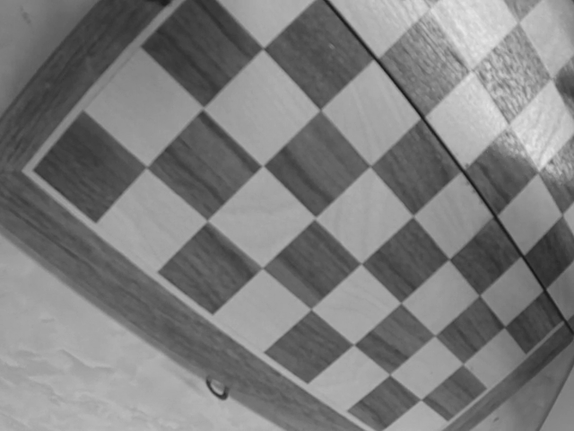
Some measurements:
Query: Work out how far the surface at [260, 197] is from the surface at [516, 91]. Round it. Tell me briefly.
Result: It comes to 12 cm.
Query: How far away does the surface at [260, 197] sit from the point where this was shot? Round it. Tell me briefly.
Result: Close to 17 cm.
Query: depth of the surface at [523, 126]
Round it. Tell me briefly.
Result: Approximately 19 cm.
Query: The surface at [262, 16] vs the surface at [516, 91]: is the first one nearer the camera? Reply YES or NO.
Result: YES
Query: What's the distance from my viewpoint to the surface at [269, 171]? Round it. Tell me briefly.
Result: The depth is 17 cm.
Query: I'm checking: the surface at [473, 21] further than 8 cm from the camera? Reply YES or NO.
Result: YES
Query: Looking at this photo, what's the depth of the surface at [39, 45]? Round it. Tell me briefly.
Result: 16 cm, roughly.
